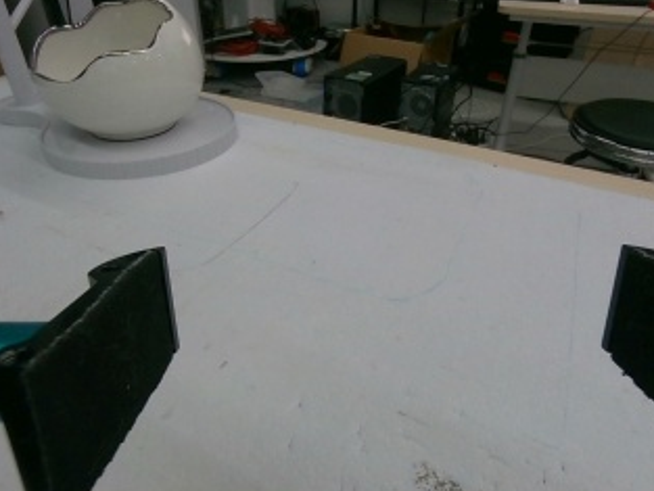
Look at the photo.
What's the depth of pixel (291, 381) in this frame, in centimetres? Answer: 20.6 centimetres
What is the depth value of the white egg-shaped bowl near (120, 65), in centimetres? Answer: 33.0 centimetres
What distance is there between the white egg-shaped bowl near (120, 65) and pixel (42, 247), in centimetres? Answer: 14.1 centimetres
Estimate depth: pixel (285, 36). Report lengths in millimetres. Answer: 2756 millimetres
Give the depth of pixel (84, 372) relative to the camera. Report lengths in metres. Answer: 0.065 metres
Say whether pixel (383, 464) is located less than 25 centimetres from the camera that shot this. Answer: yes
